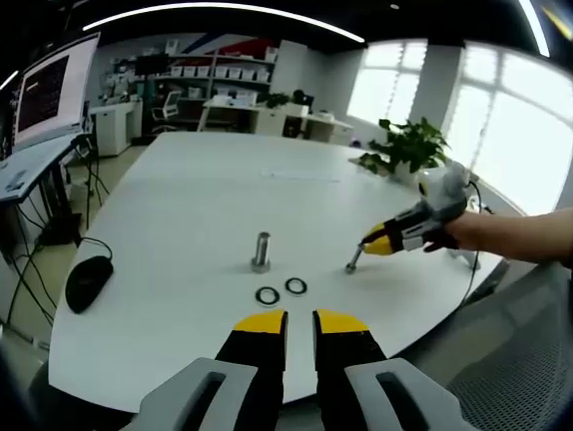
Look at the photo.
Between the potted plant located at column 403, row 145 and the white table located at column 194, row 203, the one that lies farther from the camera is the potted plant.
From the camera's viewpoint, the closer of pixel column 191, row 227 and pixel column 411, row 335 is pixel column 411, row 335.
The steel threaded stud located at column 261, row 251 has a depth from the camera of 31.3 cm.
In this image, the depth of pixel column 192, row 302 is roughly 25.4 cm.
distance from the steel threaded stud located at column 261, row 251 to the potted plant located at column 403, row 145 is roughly 88.5 cm
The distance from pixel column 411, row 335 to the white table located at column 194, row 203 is 50.6 cm.
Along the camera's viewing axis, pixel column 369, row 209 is 60.7 cm out.
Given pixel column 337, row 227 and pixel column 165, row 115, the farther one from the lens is pixel column 165, row 115.
